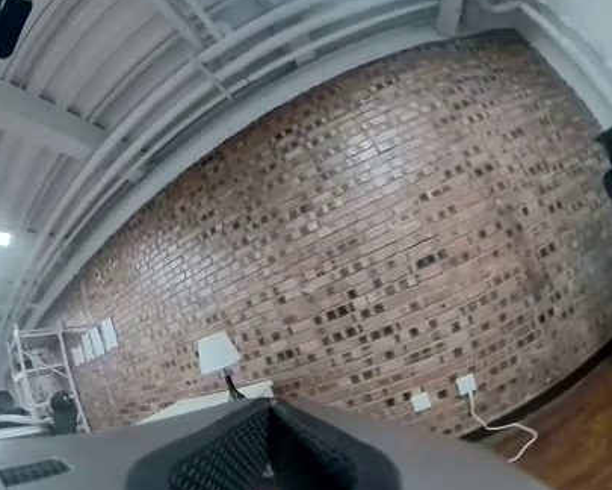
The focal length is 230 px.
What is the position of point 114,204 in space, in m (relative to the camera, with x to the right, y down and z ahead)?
(-1.745, -0.435, 1.674)

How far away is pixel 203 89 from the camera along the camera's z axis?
1194 millimetres

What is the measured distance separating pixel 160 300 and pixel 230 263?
65.0cm

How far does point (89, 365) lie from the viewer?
4.960ft

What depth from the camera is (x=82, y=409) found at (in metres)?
1.44

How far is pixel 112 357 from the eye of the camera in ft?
4.71

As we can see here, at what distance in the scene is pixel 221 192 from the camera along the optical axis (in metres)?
1.43

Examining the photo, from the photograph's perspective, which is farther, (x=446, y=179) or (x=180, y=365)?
(x=180, y=365)

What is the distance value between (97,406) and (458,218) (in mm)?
3484

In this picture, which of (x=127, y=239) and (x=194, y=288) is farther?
(x=127, y=239)

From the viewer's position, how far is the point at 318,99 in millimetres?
1393

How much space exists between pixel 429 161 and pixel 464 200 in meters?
0.27

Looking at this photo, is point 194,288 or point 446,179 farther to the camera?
point 194,288

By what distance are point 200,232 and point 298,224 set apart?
2.205ft

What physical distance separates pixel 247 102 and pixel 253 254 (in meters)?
1.12

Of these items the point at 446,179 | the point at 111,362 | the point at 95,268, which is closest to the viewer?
the point at 446,179

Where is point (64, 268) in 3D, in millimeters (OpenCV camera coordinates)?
(-2867, 170, 1819)

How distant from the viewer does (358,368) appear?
1.05 metres

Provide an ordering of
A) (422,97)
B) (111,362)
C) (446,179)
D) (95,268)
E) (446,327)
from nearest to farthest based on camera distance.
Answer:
(446,327) → (446,179) → (422,97) → (111,362) → (95,268)

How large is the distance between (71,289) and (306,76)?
3138mm

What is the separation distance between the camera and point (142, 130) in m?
1.46

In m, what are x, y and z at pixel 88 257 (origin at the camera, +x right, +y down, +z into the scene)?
(-2.194, 0.054, 1.698)

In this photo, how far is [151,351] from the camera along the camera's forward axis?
134.6 centimetres
